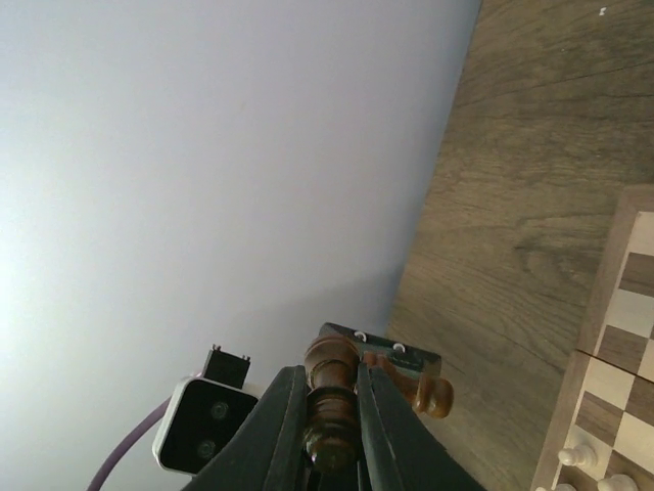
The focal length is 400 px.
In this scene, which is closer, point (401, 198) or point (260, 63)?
point (260, 63)

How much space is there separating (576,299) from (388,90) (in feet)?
1.412

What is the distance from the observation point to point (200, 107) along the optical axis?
56.1 cm

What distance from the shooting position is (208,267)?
610mm

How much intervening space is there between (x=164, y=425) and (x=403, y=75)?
620 mm

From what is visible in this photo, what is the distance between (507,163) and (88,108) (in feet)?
1.766

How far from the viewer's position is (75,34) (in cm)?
49.5

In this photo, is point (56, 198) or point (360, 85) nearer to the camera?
point (56, 198)

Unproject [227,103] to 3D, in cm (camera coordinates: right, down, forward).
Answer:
(-14.1, -20.4, 57.2)

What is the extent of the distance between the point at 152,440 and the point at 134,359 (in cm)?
15.7

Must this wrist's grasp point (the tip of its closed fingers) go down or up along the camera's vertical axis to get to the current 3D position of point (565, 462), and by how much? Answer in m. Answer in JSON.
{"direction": "down", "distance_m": 0.132}

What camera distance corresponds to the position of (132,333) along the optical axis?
23.42 inches

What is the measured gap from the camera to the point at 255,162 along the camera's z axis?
60.1 cm

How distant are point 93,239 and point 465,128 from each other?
0.548m

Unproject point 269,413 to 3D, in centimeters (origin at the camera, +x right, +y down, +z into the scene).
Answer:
(-0.9, 2.8, 6.7)

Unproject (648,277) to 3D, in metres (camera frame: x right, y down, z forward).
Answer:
(0.243, 0.024, 0.296)

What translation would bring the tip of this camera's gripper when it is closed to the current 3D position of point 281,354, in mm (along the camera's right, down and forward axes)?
(-76, 151, 583)

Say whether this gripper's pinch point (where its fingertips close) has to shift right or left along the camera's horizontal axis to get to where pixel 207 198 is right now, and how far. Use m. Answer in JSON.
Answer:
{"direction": "left", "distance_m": 0.175}

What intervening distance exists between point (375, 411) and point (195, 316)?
0.596 meters

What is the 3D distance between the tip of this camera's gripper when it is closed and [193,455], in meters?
0.133

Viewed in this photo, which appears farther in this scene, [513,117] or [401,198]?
[401,198]

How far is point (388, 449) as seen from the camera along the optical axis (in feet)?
0.185

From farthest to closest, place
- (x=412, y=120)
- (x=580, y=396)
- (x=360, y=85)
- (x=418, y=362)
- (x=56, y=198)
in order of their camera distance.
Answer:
(x=412, y=120), (x=360, y=85), (x=56, y=198), (x=580, y=396), (x=418, y=362)

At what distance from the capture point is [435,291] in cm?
55.9

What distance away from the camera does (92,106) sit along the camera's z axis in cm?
51.7

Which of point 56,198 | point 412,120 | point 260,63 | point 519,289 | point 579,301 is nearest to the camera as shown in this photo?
point 579,301

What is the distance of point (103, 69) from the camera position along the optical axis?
51.3cm
